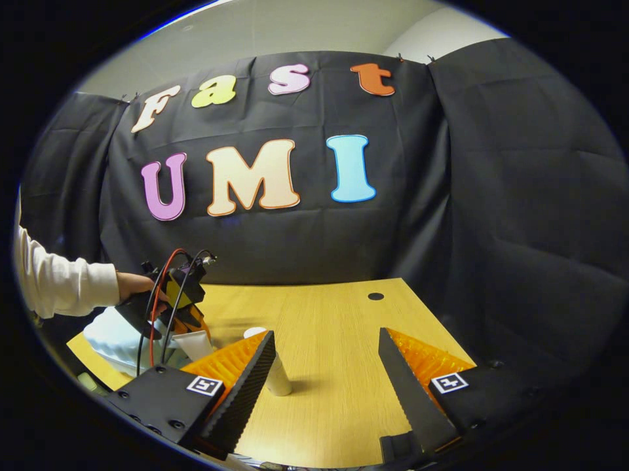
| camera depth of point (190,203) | 76.2 cm |
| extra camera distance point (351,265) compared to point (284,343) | 33.5 cm |
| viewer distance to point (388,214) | 75.2 cm |
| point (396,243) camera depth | 78.0 cm |
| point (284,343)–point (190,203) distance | 70.6 cm |
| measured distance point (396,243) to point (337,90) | 83.3 cm |
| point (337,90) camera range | 75.0 cm |
